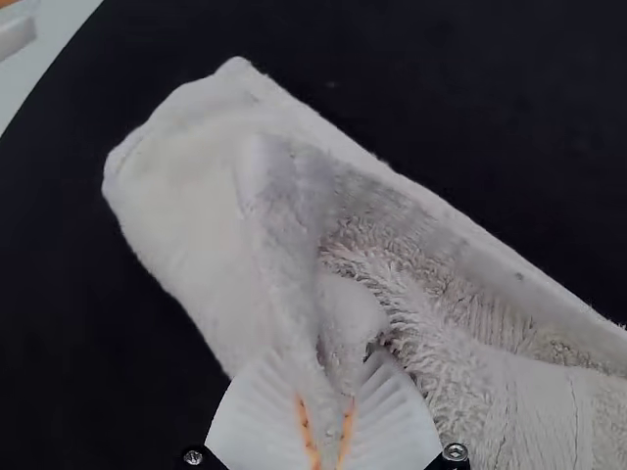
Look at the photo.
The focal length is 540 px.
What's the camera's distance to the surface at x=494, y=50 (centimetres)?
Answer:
The depth is 21.1 cm.
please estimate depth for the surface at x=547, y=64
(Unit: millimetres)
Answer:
That's 197 mm.
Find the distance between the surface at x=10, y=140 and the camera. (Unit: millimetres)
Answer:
362 mm from the camera.
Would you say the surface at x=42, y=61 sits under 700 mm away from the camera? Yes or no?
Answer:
Yes
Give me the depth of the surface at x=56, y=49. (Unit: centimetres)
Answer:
Somewhere near 37.1 cm.
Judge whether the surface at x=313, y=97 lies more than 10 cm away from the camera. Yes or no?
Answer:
Yes
